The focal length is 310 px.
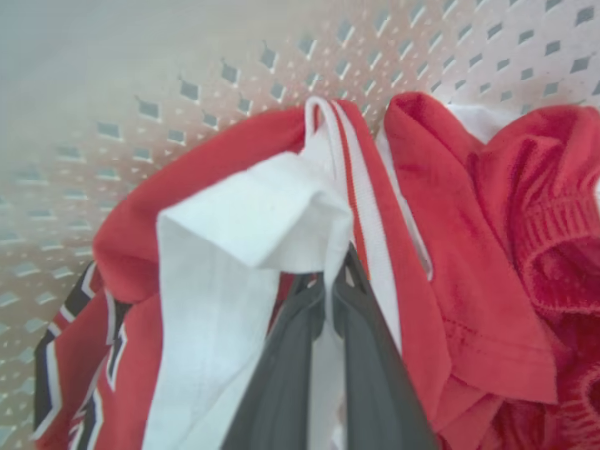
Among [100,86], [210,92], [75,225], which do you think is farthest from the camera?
[75,225]

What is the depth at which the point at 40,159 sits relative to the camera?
0.332 ft

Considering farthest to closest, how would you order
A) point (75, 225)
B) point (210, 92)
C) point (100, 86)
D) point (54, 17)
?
point (75, 225)
point (210, 92)
point (100, 86)
point (54, 17)

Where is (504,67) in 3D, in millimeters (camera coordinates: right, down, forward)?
(93, -73, 129)

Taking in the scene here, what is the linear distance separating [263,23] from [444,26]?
0.08 m

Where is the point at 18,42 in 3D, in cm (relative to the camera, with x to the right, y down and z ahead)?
(-6.4, -4.2, 7.1)

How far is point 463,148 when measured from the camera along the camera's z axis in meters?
0.14

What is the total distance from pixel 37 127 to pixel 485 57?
17.2cm

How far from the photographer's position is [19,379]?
0.399 feet

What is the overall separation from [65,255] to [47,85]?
0.09 meters

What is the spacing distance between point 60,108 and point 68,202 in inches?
1.80

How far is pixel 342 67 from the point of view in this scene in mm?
130

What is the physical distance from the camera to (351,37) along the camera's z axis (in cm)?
11.6

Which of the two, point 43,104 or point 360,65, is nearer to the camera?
point 43,104

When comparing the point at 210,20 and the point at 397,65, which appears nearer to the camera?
the point at 210,20

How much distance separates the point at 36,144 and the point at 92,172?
2.2cm

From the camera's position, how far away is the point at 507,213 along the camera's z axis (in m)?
0.12

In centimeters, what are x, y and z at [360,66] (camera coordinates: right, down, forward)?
(2.7, -7.0, 13.2)

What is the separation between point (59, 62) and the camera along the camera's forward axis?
80mm

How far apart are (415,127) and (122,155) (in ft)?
0.42

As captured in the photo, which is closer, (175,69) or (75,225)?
(175,69)

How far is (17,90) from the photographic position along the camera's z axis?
8.1 cm

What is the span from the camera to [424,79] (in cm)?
14.8
